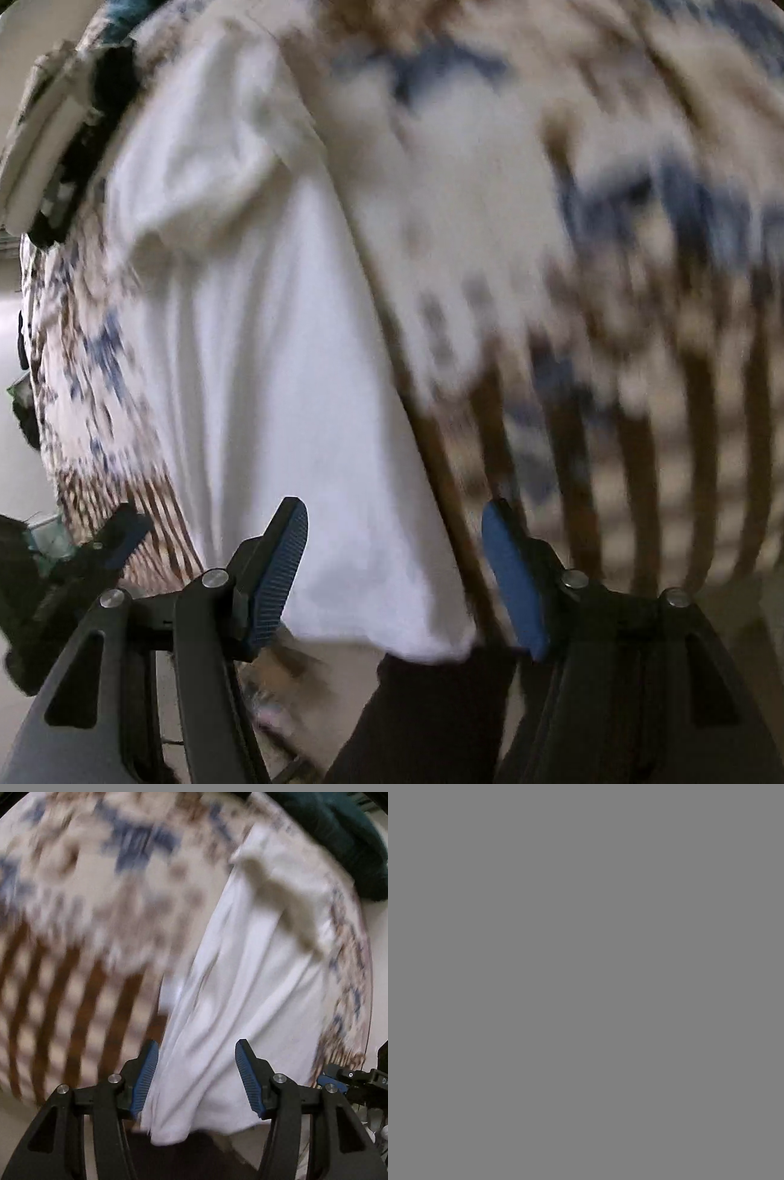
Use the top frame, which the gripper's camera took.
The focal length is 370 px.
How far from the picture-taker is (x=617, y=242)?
0.418 ft

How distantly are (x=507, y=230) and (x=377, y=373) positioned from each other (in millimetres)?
92

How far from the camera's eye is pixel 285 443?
22.2 cm

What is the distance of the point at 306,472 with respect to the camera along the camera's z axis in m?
0.217

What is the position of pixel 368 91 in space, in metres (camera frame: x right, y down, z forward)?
(-0.013, -0.168, 0.161)

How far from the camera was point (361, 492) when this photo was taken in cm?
19.6

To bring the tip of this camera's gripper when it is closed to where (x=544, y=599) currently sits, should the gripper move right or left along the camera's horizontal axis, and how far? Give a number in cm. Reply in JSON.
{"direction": "right", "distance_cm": 3.0}

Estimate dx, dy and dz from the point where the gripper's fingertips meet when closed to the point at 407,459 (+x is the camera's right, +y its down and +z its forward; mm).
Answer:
(6, -7, 62)

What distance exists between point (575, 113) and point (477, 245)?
83 millimetres

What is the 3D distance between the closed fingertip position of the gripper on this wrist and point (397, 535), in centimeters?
6.9

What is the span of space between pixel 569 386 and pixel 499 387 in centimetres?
3.1

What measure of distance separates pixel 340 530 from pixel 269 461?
0.215 ft

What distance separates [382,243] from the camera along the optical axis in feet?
0.581

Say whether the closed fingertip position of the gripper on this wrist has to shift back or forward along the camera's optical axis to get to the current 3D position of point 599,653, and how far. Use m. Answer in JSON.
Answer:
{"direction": "back", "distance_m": 0.080}

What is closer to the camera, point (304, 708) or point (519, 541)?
point (519, 541)

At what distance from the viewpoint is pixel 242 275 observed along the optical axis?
0.715 ft

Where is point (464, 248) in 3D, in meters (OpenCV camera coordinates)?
(0.032, -0.064, 0.158)

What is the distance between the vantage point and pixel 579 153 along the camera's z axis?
12.3cm

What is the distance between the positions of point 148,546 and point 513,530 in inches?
20.49

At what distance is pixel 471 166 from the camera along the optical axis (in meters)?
0.146

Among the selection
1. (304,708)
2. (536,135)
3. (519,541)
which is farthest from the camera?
(304,708)

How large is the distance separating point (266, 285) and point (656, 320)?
0.202 meters

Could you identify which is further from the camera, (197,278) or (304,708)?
(304,708)

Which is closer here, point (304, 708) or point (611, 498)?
point (611, 498)

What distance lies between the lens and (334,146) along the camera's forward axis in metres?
0.178

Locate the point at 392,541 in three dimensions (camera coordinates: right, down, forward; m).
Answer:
(0.000, 0.079, 0.189)

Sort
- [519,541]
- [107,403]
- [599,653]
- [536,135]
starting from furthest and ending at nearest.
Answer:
1. [107,403]
2. [536,135]
3. [519,541]
4. [599,653]
